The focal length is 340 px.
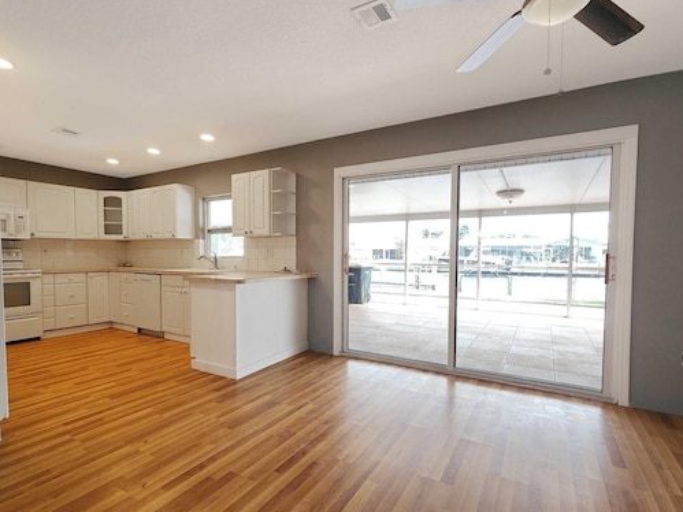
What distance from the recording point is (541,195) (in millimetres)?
6273

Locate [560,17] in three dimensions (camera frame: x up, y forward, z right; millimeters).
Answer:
(1008, 1525, 924)

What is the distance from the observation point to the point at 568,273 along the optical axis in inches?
236

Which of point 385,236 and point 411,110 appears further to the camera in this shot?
point 385,236

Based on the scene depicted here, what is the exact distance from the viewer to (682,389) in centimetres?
265

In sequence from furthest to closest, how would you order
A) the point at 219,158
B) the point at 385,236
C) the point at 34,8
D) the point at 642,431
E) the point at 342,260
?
the point at 385,236 > the point at 219,158 > the point at 342,260 > the point at 642,431 > the point at 34,8

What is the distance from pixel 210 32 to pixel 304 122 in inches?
61.4

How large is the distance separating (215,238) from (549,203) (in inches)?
249

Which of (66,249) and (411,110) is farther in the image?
(66,249)

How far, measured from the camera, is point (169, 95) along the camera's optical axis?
2980 mm

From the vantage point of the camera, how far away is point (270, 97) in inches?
120

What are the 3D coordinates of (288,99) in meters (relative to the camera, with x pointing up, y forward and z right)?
(1.39, 3.08, -0.49)

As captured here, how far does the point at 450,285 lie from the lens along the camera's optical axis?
355 cm

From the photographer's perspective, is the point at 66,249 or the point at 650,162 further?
the point at 66,249

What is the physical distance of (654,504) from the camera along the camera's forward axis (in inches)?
65.4

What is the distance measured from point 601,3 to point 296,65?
1.78m

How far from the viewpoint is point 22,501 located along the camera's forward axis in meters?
1.54

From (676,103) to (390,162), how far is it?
2.25 m

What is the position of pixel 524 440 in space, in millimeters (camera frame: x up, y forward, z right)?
(-1225, 2237, 1208)

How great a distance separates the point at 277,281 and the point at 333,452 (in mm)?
2042

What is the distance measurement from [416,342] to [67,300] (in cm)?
520

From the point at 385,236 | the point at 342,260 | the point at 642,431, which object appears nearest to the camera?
the point at 642,431

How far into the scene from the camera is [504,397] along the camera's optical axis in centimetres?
291
